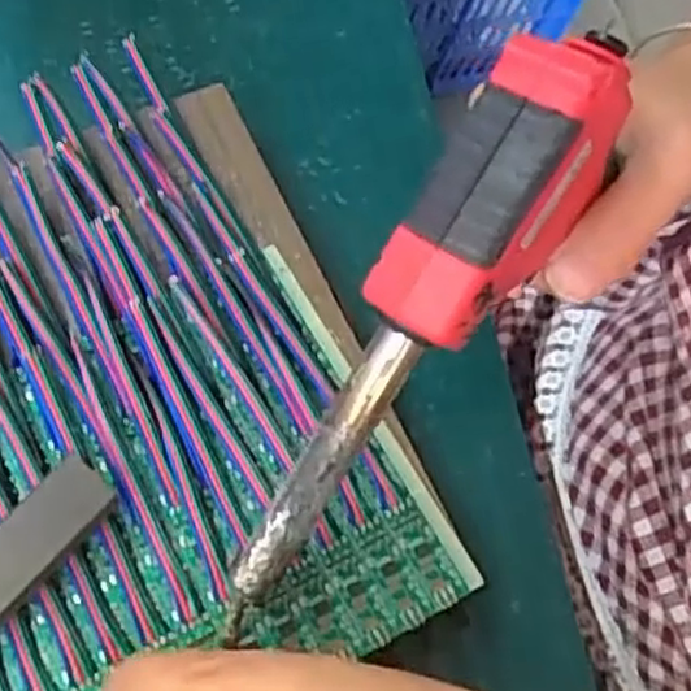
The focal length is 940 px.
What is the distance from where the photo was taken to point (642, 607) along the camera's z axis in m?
0.365

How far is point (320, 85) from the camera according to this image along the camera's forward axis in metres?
0.405

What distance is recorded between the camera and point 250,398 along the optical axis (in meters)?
0.312

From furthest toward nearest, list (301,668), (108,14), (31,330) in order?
(108,14)
(31,330)
(301,668)

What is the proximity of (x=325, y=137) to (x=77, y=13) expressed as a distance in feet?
0.414

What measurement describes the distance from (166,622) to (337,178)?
19.1cm

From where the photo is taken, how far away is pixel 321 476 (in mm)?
259

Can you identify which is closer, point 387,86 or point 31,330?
point 31,330

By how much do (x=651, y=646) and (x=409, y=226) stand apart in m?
0.202

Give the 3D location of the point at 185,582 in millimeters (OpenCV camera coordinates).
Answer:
(-50, 72, 291)

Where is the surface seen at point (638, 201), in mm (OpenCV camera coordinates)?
(84, -43, 285)

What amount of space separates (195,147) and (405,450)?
132 mm

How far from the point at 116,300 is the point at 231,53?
0.151 metres

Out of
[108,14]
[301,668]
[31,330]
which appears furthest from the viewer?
[108,14]

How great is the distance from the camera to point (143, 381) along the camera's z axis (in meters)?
0.308

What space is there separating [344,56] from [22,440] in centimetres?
22.7

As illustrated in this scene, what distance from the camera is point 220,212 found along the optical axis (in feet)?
1.077

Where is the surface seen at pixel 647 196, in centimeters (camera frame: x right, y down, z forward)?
(8.6, -4.4, 28.5)

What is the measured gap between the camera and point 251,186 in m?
0.342

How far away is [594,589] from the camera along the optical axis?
0.385 m

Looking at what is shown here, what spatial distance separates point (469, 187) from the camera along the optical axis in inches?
9.57
